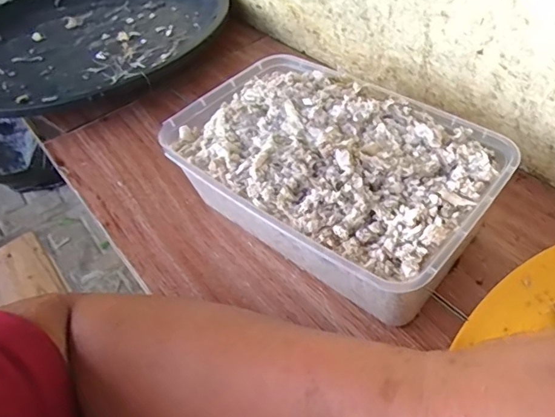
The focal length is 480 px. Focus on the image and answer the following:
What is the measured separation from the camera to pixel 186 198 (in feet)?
1.521

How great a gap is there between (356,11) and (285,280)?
29.0cm

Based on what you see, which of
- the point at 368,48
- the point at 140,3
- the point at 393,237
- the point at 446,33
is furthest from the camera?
the point at 140,3

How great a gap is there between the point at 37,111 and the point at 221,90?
21.7cm

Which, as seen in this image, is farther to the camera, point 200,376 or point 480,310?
point 480,310

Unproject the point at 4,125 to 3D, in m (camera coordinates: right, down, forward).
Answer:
(-0.819, -0.261, 1.584)

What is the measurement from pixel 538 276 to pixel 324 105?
0.203 metres

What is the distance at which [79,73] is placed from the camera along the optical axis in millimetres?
604

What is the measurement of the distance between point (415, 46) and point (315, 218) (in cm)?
23.2

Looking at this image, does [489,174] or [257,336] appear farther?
[489,174]

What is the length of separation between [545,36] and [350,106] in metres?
0.154

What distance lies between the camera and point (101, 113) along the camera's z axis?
0.569m

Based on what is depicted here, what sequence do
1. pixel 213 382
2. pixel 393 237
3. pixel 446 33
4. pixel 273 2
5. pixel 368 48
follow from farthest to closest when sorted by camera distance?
pixel 273 2 > pixel 368 48 > pixel 446 33 > pixel 393 237 > pixel 213 382

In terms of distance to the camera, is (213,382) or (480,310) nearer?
(213,382)

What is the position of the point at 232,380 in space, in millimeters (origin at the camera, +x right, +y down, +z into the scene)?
(-21, 85, 255)

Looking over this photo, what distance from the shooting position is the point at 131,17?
71.6 cm

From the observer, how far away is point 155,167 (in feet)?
1.648

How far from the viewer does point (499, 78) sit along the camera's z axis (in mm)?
383

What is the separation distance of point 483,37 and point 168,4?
1.656 ft

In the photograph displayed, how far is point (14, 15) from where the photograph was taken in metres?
0.747

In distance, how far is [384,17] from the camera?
1.503ft

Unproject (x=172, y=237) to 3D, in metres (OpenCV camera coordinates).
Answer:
(-0.088, 0.024, 0.436)

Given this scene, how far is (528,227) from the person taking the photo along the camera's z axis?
377 mm
